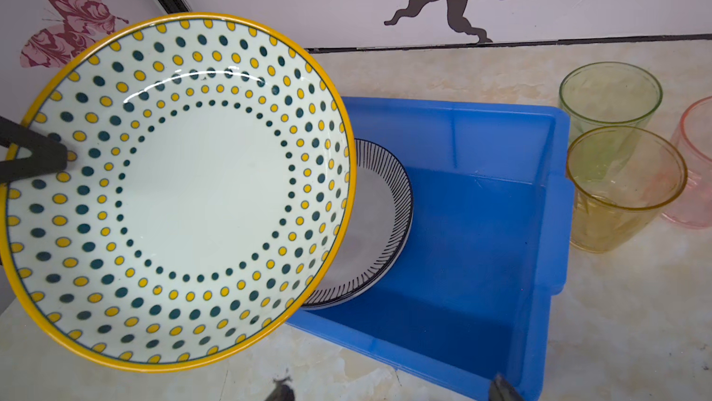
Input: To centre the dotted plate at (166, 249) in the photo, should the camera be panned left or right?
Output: Left.
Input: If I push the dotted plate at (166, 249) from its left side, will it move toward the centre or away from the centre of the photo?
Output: Toward the centre.
